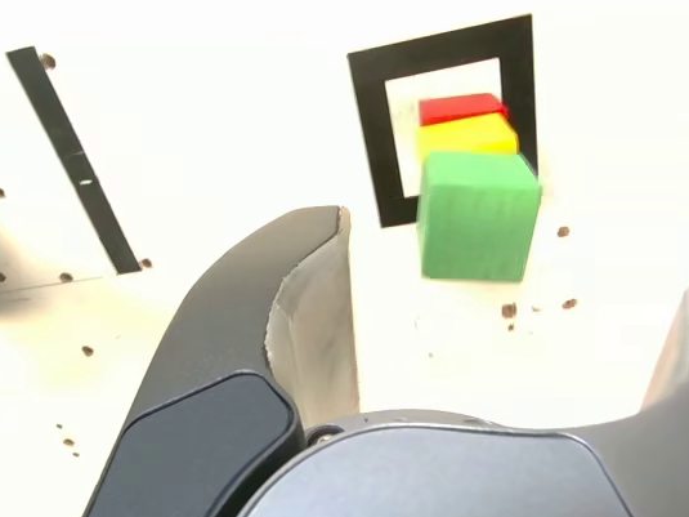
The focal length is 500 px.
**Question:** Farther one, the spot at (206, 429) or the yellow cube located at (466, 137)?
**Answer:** the yellow cube located at (466, 137)

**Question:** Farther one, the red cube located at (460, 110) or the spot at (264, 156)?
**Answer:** the spot at (264, 156)

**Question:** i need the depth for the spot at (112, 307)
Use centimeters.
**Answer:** 36.9 cm

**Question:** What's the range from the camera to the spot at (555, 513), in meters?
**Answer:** 0.050 m

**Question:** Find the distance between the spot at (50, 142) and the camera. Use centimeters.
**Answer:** 30.9 cm

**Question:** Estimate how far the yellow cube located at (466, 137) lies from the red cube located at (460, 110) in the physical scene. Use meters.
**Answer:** 0.039 m

